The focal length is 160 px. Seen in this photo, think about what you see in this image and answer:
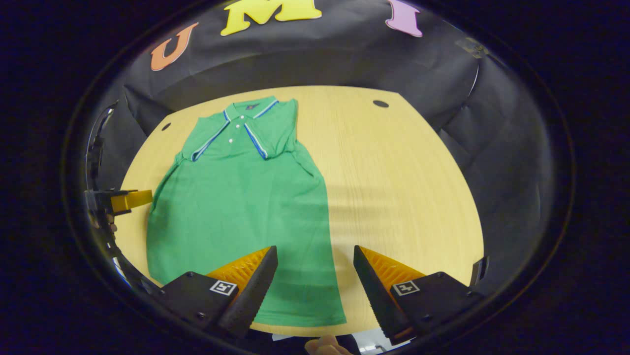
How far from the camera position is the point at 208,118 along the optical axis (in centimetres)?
38.1

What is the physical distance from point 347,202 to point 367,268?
0.14 metres

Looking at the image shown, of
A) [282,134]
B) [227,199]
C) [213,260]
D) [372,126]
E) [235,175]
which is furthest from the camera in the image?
[372,126]

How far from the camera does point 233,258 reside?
0.588 feet

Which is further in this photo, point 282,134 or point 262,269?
point 282,134

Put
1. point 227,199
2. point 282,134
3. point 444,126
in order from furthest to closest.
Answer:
point 444,126, point 282,134, point 227,199

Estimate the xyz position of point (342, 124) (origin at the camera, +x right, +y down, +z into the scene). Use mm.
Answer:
(62, -152, 343)

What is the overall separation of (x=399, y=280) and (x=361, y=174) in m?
0.21

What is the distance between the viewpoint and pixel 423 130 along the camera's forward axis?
1.138 ft

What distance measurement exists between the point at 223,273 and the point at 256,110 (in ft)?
1.47

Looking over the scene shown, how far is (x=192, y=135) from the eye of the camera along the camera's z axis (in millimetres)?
331

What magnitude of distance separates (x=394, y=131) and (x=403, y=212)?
0.762 ft

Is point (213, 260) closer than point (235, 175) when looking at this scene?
Yes

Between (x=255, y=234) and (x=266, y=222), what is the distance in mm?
26

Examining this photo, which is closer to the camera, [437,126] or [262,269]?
[262,269]

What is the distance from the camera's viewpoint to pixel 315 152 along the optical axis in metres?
0.29

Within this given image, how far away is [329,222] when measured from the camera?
0.22 m

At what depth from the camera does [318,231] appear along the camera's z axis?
20.8cm

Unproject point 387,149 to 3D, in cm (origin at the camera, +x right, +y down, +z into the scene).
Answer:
(14.9, -7.7, 29.8)

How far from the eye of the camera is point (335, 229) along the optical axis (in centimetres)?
21.1

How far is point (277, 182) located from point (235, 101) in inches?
17.85

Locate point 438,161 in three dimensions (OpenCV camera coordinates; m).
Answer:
(0.284, -0.055, 0.282)

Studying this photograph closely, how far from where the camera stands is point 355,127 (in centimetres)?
34.0
